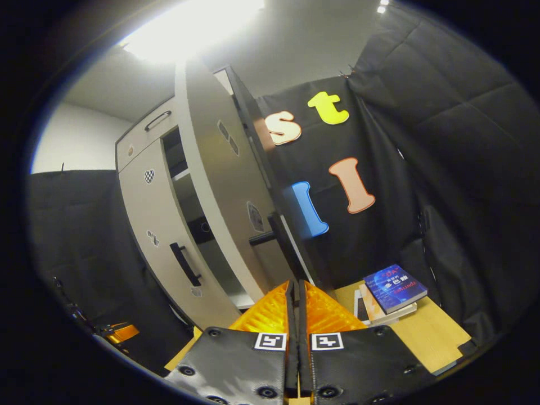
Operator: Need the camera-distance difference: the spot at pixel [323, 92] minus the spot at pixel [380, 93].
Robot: about 25.9 cm
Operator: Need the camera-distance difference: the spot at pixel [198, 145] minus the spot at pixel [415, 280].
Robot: about -30.7 cm
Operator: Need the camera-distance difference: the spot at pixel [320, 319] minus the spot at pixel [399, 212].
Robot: about -70.0 cm
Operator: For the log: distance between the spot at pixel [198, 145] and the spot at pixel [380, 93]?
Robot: about 92.9 cm
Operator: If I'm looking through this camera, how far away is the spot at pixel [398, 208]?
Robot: about 77.3 cm
